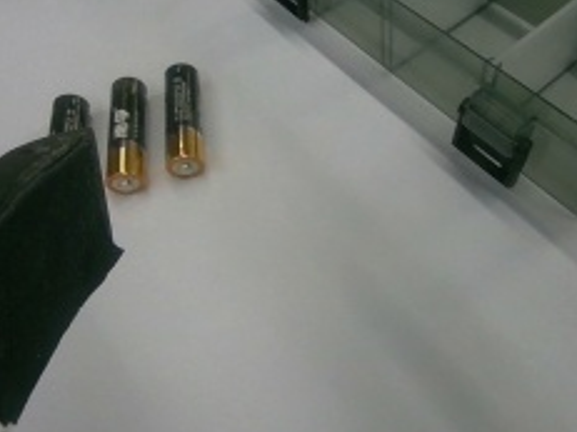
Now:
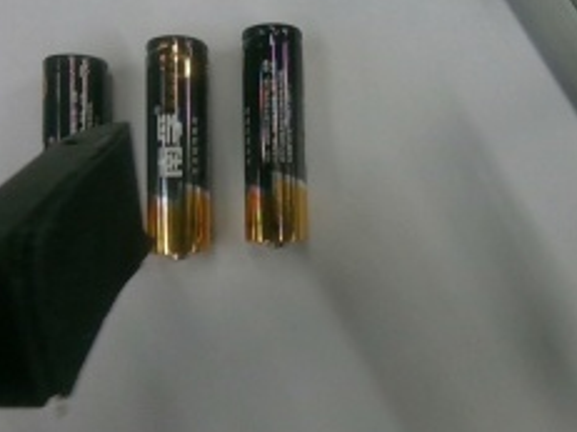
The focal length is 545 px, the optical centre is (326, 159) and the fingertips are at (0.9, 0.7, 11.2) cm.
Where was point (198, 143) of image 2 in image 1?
[138, 122]
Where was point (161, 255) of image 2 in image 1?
[116, 175]
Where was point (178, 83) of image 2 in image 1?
[128, 96]
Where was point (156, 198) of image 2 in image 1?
[112, 149]
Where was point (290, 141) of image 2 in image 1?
[190, 110]
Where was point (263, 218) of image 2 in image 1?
[173, 147]
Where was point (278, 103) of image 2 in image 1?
[183, 95]
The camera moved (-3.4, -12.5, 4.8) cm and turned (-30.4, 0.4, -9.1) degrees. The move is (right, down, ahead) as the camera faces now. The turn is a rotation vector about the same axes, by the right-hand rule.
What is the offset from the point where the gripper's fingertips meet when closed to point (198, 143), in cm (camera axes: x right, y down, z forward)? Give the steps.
In image 1: (138, 122)
Lens distortion: small
Without the rotation = (138, 122) rotated by (30.4, -0.4, 9.1) degrees = (127, -253)
Shift in y = -253 - 143 = -396 px
Pixels from centre = -253 - 159 = -412 px
Depth = (focal length * move down - pixels from centre * move ahead) / shift = (545 * (-12.5) - (-412) * 4.8) / (-396) = (-6812.5 - (-1977.6)) / (-396) = -4834.9 / (-396) = 12.2 cm
Right of the camera = (x - centre x) * depth / focal length = (198 - 326) * 12.2 / 545 = -2.9 cm
Down from the camera = (y - centre y) * depth / focal length = (143 - 159) * 12.2 / 545 = -0.4 cm
From the fingertips = (right, down, depth) - fingertips = (-2.9, -0.4, 12.2) - (0.9, 0.7, 11.2) = (-3.8, -1.1, 1.0) cm
Between the fingers? maybe
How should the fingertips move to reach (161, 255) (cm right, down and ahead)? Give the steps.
In image 1: (116, 175)
Lens distortion: small
Without the rotation = (116, 175) rotated by (30.4, -0.4, 9.1) degrees = (104, -182)
Shift in y = -182 - 255 = -437 px
Pixels from centre = -182 - 159 = -341 px
Depth = (focal length * move down - pixels from centre * move ahead) / shift = (545 * (-12.5) - (-341) * 4.8) / (-437) = (-6812.5 - (-1636.8)) / (-437) = -5175.7 / (-437) = 11.8 cm
Right of the camera = (x - centre x) * depth / focal length = (161 - 326) * 11.8 / 545 = -3.6 cm
Down from the camera = (y - centre y) * depth / focal length = (255 - 159) * 11.8 / 545 = 2.1 cm
From the fingertips = (right, down, depth) - fingertips = (-3.6, 2.1, 11.8) - (0.9, 0.7, 11.2) = (-4.5, 1.4, 0.6) cm
Between the fingers? maybe
